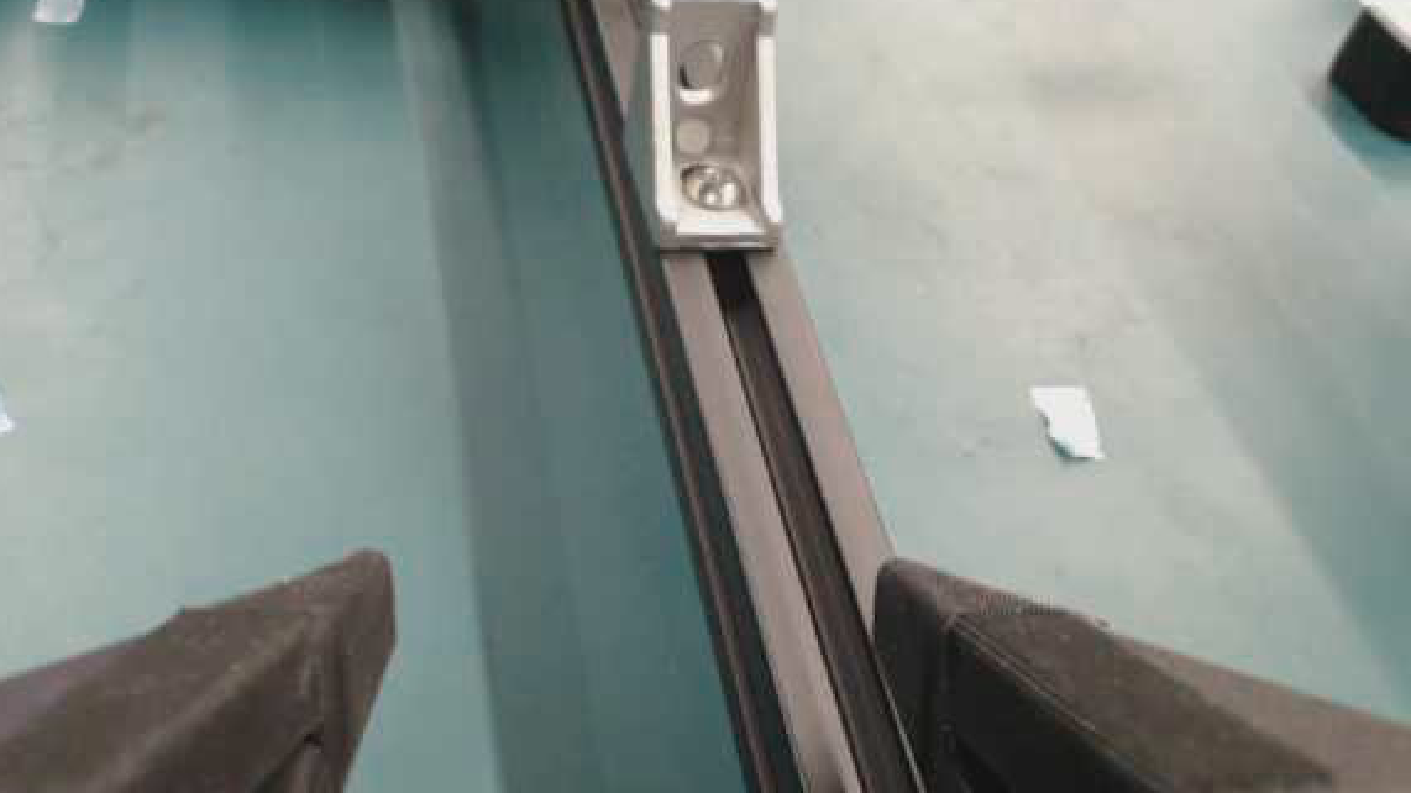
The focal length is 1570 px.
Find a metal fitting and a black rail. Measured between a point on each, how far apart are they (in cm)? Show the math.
Metal fitting: at (717, 112), depth: about 24.1 cm
Black rail: at (757, 512), depth: about 19.5 cm
Offset across the image: about 6.2 cm
Depth offset = 24.1 - 19.5 = 4.6 cm
Straight-line distance = sqrt(offset across the image^2 + depth offset^2) = sqrt(6.2^2 + 4.6^2) = 7.7 cm
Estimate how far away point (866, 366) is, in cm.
27.7
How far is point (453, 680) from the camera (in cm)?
21.8
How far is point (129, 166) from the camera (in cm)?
29.0
